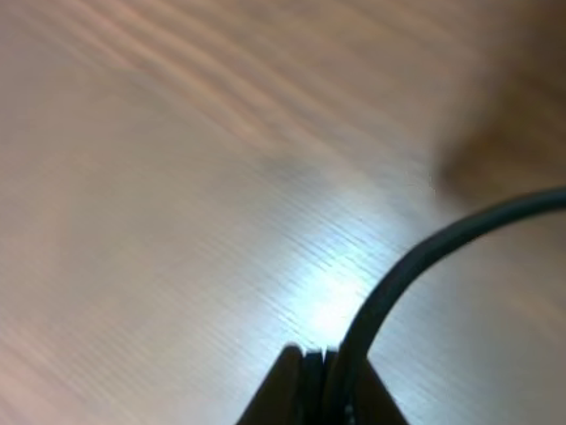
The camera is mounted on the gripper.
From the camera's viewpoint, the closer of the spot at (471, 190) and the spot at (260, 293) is the spot at (471, 190).
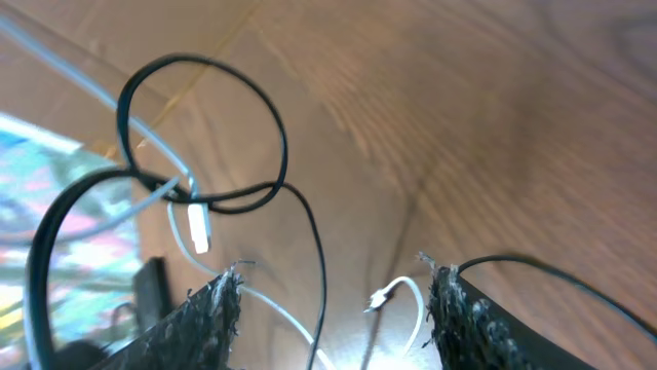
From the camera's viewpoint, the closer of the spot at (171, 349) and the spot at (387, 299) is the spot at (171, 349).
